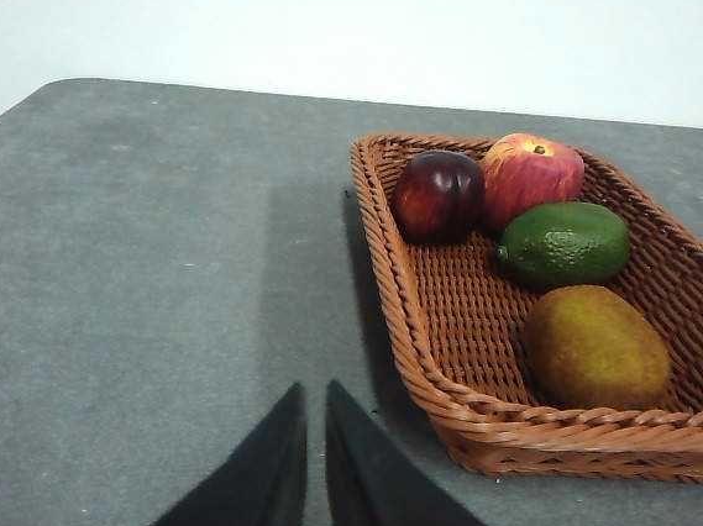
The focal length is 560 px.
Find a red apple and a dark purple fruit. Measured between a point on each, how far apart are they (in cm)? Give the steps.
Red apple: at (531, 171), depth ≈ 37.0 cm
Dark purple fruit: at (437, 195), depth ≈ 36.7 cm
Gap in the image plane ≈ 6.4 cm
Depth gap = 37.0 - 36.7 = 0.3 cm
Total distance = √(gap in the image plane² + depth gap²) = √(6.4² + 0.3²) = 6.4 cm
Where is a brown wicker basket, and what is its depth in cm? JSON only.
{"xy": [454, 315], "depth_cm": 33.0}
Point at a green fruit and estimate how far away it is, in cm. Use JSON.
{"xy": [564, 243], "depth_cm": 33.1}
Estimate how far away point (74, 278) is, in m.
0.340
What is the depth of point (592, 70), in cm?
70.2
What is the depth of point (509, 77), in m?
0.703
